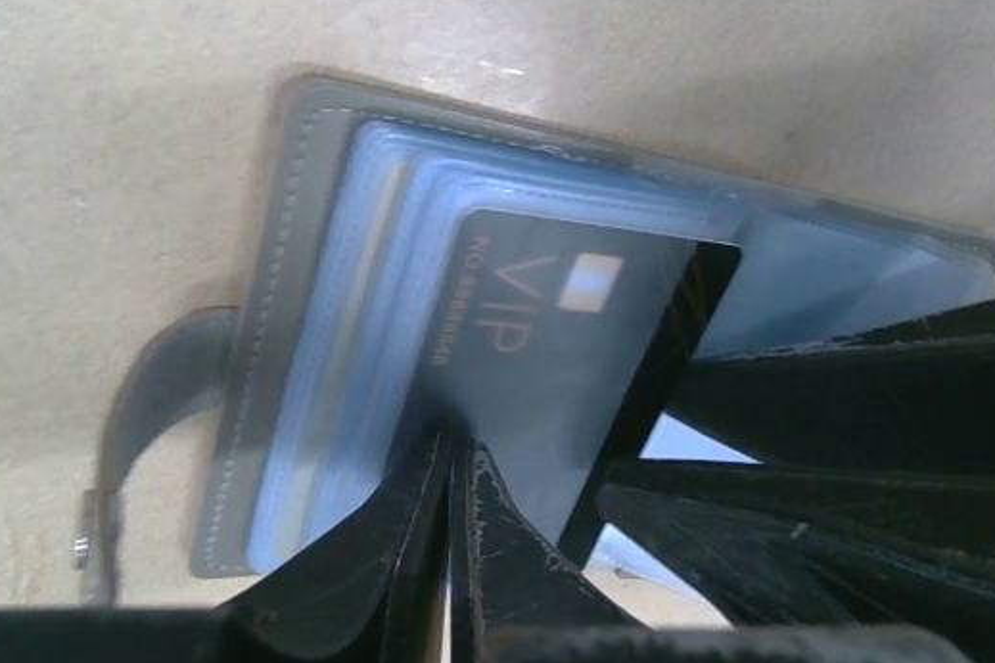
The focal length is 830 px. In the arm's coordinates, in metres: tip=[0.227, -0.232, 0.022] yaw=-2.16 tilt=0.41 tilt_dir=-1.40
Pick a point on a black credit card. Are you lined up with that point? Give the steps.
Black credit card: at (576, 301)
Where the gripper would land: (430, 402)
Gap right in the picture ≈ 0.023 m
Gap up in the picture ≈ 0.027 m
Picture right, in the arm's axes = (cos(yaw), sin(yaw)) = (cos(-2.16), sin(-2.16)) = (-0.556, -0.831)
Picture up, in the arm's axes = (-sin(yaw), cos(yaw)) = (0.831, -0.556)
Move = gap right · picture right + gap up · picture up = 0.023 · (-0.556, -0.831) + 0.027 · (0.831, -0.556) = (0.010, -0.034) m
Target = tip + move = (0.227, -0.232) + (0.010, -0.034) = (0.237, -0.266) m
Length of the move = √(0.010² + (-0.034)²) = 0.035 m
Lined up (within 0.02 m)? 0.035 ≥ 0.02, so no
